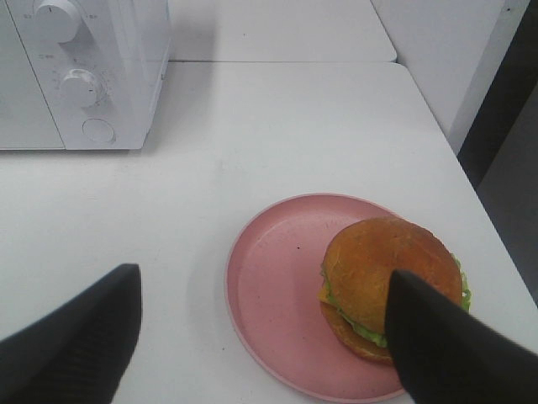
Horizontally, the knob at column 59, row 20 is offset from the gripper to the left.
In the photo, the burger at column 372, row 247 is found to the right of the gripper.
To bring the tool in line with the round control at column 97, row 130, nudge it left.
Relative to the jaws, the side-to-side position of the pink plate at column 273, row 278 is 1 centimetre to the right.
